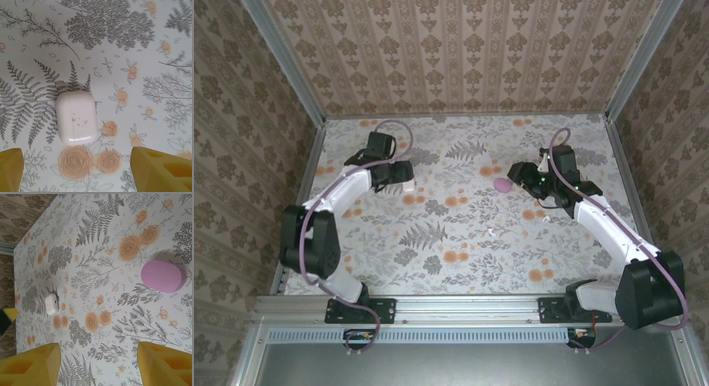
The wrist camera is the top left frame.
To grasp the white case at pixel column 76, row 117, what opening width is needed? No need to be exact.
4 centimetres.
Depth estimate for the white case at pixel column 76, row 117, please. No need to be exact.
18 centimetres.
